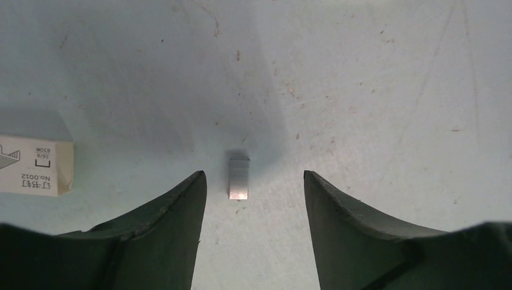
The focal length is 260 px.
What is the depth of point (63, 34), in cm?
13.6
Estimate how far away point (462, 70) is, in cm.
18.1
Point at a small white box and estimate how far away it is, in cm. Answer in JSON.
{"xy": [36, 160], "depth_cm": 13.2}
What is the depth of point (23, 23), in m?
0.132
